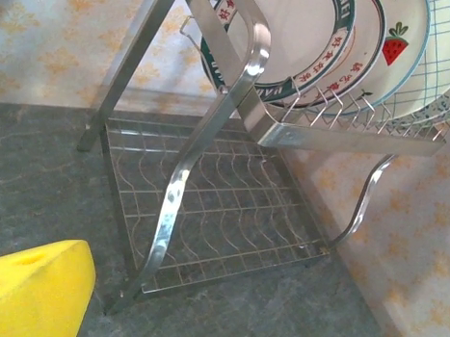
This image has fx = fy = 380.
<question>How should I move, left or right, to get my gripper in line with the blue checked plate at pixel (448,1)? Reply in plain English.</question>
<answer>To center on the blue checked plate at pixel (448,1), the arm must translate right.</answer>
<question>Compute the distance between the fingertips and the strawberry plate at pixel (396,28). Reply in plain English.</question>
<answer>The distance from the fingertips to the strawberry plate at pixel (396,28) is 398 mm.</answer>
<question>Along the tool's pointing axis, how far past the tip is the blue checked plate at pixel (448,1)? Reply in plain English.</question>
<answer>Along the gripper's pointing direction, the blue checked plate at pixel (448,1) lies ahead of the fingertips by 387 mm.</answer>
